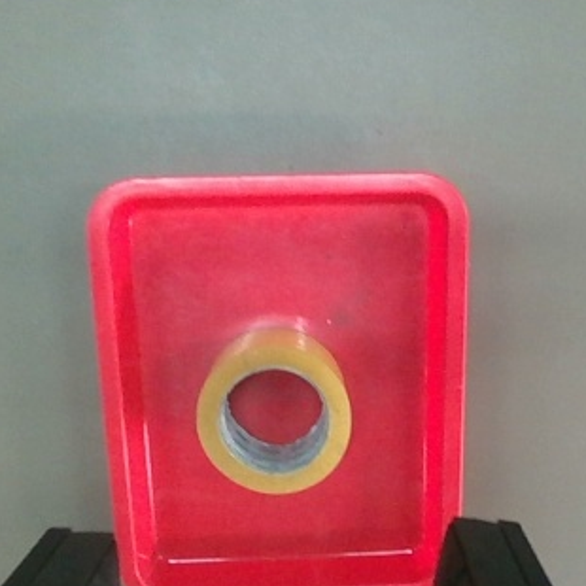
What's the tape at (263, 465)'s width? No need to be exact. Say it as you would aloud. one hundred eight millimetres
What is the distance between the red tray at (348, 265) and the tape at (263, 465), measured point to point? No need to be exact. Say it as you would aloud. one hundred sixty-one millimetres
